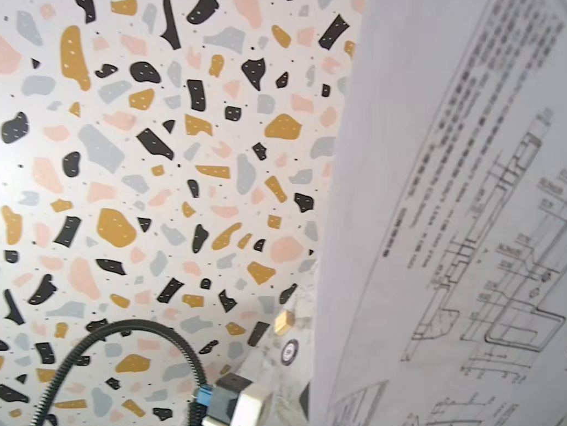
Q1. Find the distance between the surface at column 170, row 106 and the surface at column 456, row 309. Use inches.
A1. 22.9 in

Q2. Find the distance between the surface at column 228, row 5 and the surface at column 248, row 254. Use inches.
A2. 14.8 in

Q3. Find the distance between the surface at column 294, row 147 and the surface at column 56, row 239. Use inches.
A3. 16.5 in

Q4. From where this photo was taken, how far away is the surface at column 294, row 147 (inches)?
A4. 26.1 in

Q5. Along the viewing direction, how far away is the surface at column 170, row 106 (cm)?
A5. 61.5 cm

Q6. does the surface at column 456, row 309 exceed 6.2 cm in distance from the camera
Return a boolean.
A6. True

